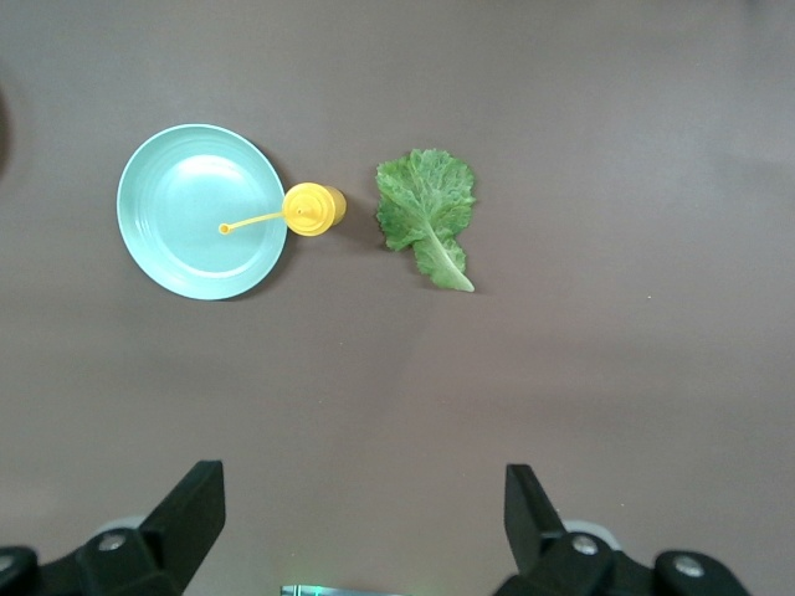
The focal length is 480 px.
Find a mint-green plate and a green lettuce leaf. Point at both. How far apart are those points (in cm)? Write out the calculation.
Mint-green plate: at (196, 179), depth ~ 55.9 cm
Green lettuce leaf: at (426, 201), depth ~ 54.5 cm
Offset across the image ~ 26.9 cm
Depth offset = 55.9 - 54.5 = 1.4 cm
Straight-line distance = sqrt(offset across the image**2 + depth offset**2) = sqrt(26.9**2 + 1.4**2) = 26.9 cm
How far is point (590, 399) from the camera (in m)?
0.604
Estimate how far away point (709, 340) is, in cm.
58.5
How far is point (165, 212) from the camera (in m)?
0.567
